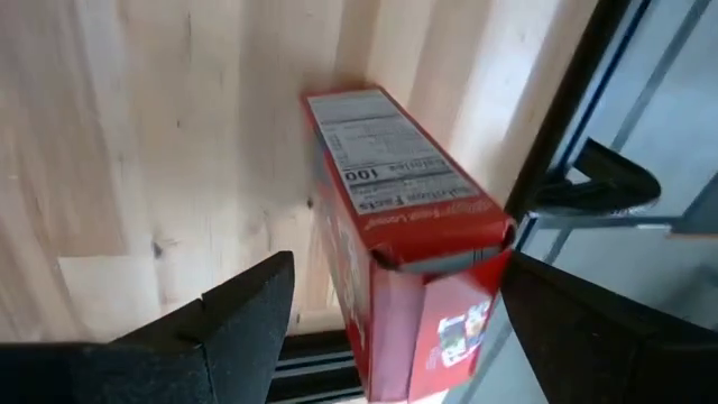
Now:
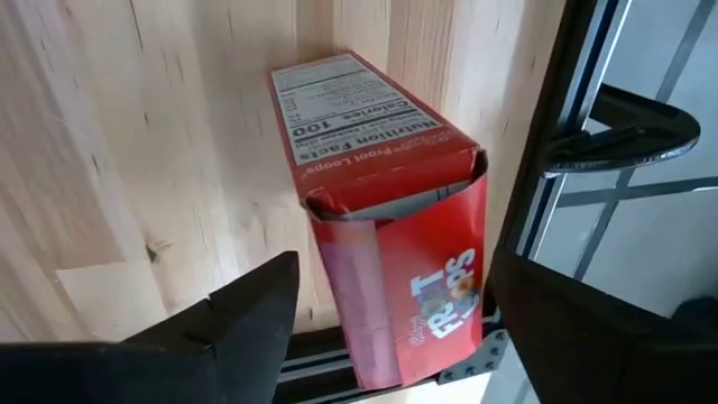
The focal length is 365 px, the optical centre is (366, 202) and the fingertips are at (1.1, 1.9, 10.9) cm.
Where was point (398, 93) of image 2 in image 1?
[434, 149]
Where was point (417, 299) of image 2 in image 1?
[440, 335]
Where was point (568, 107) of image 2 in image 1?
[557, 158]
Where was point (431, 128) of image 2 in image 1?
[469, 195]
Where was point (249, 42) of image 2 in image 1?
[291, 63]
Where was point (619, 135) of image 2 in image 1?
[596, 187]
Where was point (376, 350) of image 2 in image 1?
[395, 374]
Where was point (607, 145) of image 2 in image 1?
[585, 195]
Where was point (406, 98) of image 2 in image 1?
[441, 154]
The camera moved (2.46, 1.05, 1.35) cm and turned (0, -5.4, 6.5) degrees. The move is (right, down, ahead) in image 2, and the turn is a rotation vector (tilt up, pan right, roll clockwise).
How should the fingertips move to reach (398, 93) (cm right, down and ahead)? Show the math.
Match in image 1: (434, 149)
Lens distortion: small
Corrected for the turn = (434, 149) rotated by (0, 5.4, -6.5) degrees = (464, 138)
Parallax in x = 464 - 398 = 66 px
Pixels from centre = 464 - 366 = 98 px
Depth = (focal length * move right - pixels from centre * move ahead) / parallax = (365 * 2.46 - 98 * 1.35) / 66 = (897.9 - 132.3) / 66 = 765.6 / 66 = 11.6 cm
Right of the camera = (x - centre x) * depth / focal length = (398 - 366) * 11.6 / 365 = 1.0 cm
Down from the camera = (y - centre y) * depth / focal length = (93 - 202) * 11.6 / 365 = -3.5 cm
Offset = (right, down, depth) - fingertips = (1.0, -3.5, 11.6) - (1.1, 1.9, 10.9) = (-0.1, -5.4, 0.7) cm
Between the fingers? no
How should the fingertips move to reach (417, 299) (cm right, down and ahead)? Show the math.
Match in image 1: (440, 335)
Lens distortion: small
Corrected for the turn = (440, 335) rotated by (0, 5.4, -6.5) degrees = (492, 327)
Parallax in x = 492 - 417 = 75 px
Pixels from centre = 492 - 366 = 126 px
Depth = (focal length * move right - pixels from centre * move ahead) / parallax = (365 * 2.46 - 126 * 1.35) / 75 = (897.9 - 170.1) / 75 = 727.8 / 75 = 9.7 cm
Right of the camera = (x - centre x) * depth / focal length = (417 - 366) * 9.7 / 365 = 1.4 cm
Down from the camera = (y - centre y) * depth / focal length = (299 - 202) * 9.7 / 365 = 2.6 cm
Offset = (right, down, depth) - fingertips = (1.4, 2.6, 9.7) - (1.1, 1.9, 10.9) = (0.3, 0.7, -1.2) cm
Between the fingers? yes
